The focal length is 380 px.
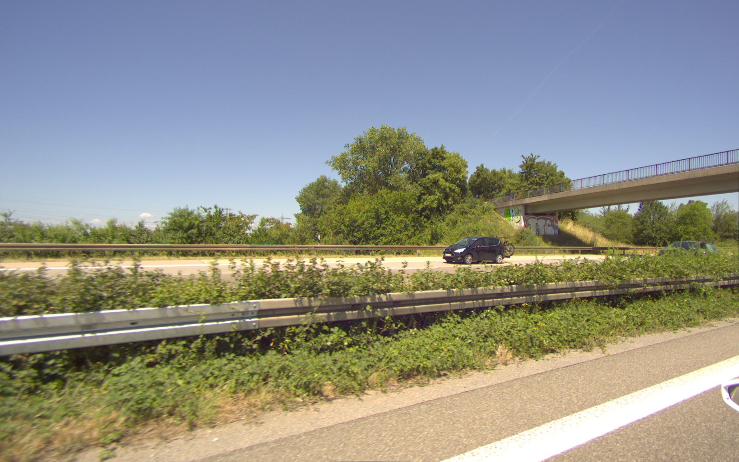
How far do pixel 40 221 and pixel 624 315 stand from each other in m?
24.8

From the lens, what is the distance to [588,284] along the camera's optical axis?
7.31 m

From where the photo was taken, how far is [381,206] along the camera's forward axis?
101 ft

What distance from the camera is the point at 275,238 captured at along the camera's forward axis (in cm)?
2582

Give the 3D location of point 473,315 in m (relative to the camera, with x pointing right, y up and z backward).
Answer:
(1.53, -1.18, -5.71)

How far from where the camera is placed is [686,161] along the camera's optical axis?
2943cm

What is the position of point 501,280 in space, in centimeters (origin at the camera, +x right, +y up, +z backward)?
(204, -71, -598)

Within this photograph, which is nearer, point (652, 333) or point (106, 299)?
point (106, 299)

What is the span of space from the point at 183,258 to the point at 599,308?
57.9ft

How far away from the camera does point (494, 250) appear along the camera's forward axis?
2251cm

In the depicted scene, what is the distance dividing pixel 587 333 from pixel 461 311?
178cm

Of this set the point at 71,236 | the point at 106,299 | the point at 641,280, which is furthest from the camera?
the point at 71,236

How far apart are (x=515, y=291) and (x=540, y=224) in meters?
45.2

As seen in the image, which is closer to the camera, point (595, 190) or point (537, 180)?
point (595, 190)

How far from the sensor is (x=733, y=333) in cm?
596

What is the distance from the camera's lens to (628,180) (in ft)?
107

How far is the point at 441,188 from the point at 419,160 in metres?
4.74

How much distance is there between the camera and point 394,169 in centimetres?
4909

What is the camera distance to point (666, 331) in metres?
6.06

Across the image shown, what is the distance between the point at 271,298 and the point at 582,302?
5.78m

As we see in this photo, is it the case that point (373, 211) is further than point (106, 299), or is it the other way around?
point (373, 211)

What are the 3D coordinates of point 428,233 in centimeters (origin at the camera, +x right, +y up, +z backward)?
(702, -2, -4718)

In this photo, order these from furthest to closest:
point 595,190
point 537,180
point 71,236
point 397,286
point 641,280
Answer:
point 537,180 → point 595,190 → point 71,236 → point 641,280 → point 397,286
